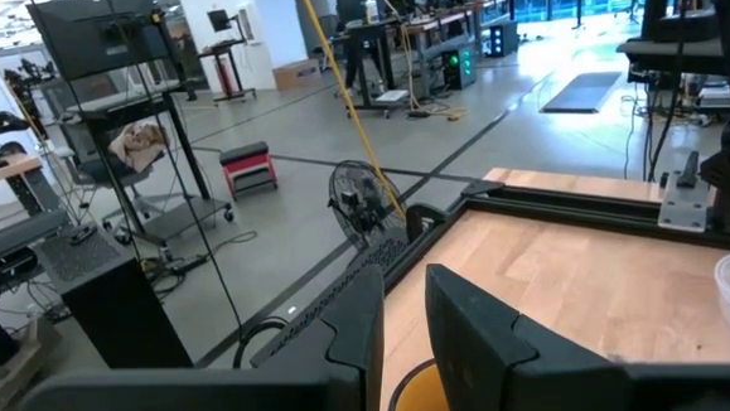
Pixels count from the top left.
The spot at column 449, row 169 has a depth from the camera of 3.12 m.
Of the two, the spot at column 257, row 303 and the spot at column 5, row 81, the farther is the spot at column 5, row 81.
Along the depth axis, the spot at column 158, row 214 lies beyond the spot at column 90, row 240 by 1.46 m.
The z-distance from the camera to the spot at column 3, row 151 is 2.17 m.
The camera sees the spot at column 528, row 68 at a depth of 5.23 m.
